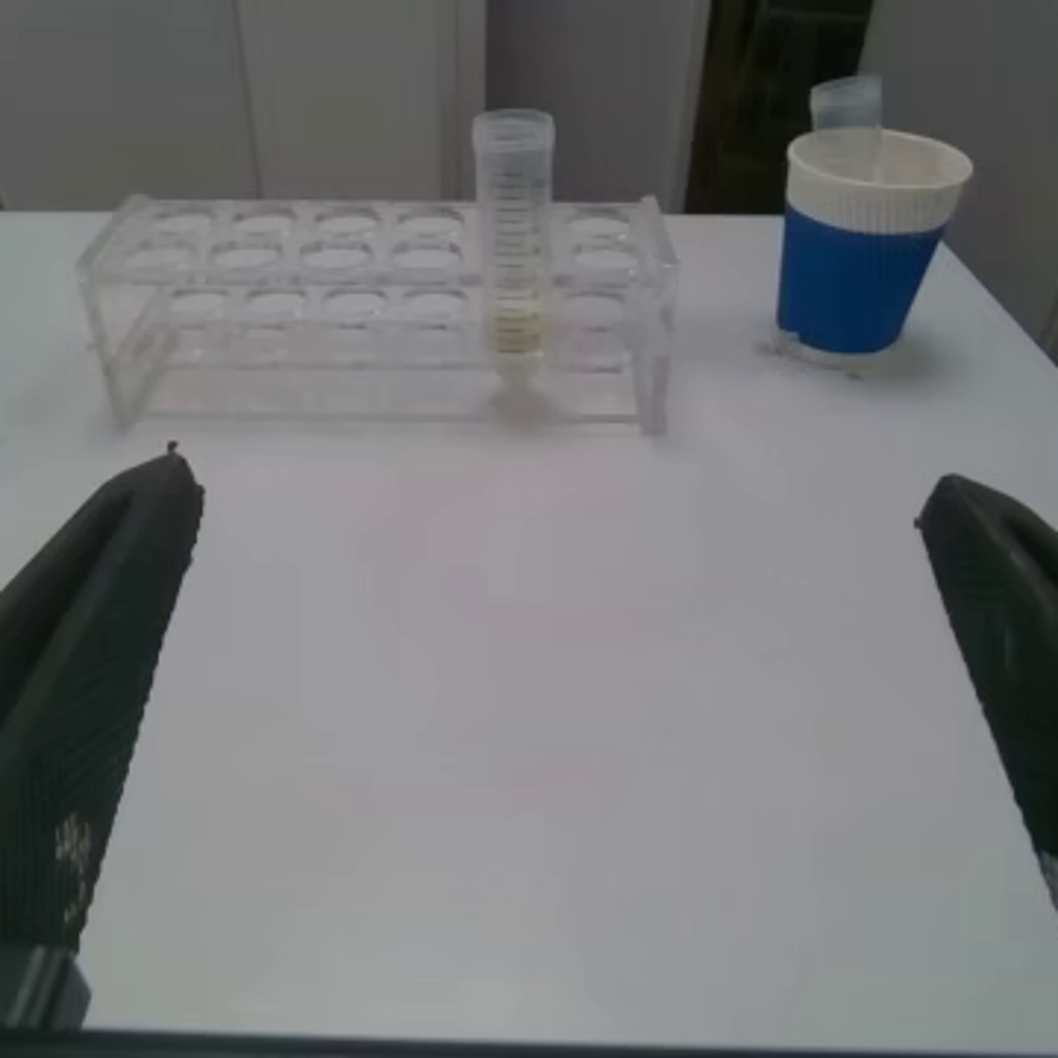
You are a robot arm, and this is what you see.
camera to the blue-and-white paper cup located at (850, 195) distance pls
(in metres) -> 0.400 metres from the camera.
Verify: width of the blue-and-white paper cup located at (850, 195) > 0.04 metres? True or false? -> true
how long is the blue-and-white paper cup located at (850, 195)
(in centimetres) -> I'd put the blue-and-white paper cup located at (850, 195) at 10.6 centimetres.
